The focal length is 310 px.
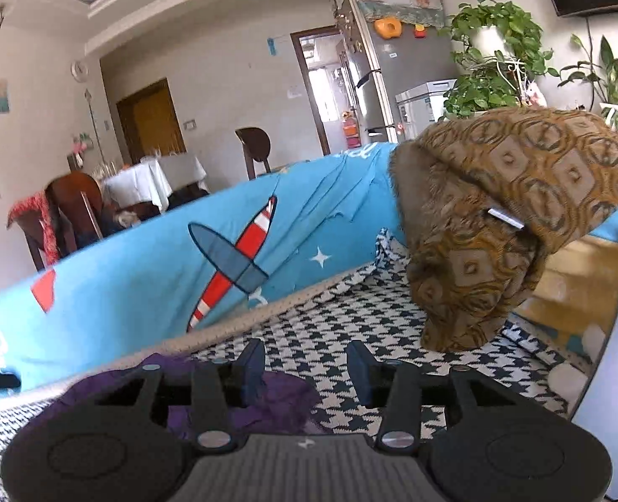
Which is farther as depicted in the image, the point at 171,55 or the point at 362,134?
the point at 171,55

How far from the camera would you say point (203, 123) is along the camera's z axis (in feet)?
12.022

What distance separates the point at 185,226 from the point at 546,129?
16.32 inches

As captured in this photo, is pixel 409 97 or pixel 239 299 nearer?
pixel 239 299

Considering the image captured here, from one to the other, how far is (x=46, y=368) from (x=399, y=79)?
2017 millimetres

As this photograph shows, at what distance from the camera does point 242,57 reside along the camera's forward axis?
3.385m

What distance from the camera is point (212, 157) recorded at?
149.16 inches

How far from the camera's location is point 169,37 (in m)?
3.177

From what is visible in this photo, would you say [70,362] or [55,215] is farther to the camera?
[55,215]

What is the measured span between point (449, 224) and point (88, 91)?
3.534m

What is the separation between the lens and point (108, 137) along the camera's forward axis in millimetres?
2630

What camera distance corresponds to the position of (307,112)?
12.026 feet

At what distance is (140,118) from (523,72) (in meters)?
4.334

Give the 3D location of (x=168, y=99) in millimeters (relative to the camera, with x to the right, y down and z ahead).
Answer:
(-1863, -2069, 3555)

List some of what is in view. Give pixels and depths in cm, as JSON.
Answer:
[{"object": "brown patterned cushion", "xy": [508, 217], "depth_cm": 17.5}]

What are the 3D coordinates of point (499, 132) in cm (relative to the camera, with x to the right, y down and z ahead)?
(14.2, -9.2, 19.2)

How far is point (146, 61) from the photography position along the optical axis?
3265mm

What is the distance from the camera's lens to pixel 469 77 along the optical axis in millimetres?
1022
